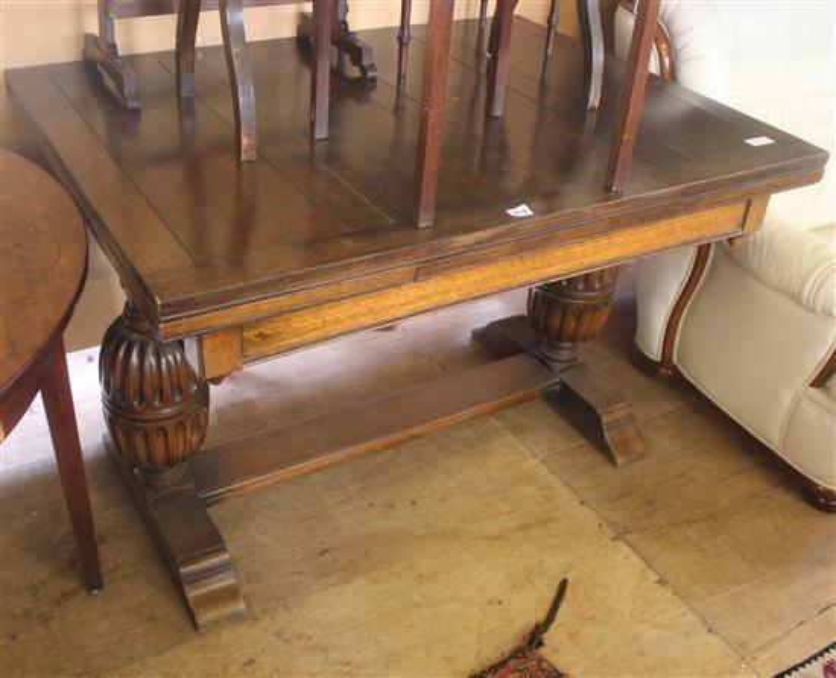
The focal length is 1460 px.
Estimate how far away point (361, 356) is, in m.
3.272
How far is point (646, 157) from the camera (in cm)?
246.0
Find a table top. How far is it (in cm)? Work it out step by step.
Position in the image: (365, 171)
Opposite edges: (61, 177), (821, 152)
Size in the image = sqrt((821 - 61)^2 + (177 - 152)^2) = 760 px
Real size ≈ 122.0 cm
Distance = focal length * real size / size in the image = 1460 * 122.0 / 760 = 234.4 cm
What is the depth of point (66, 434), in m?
2.357
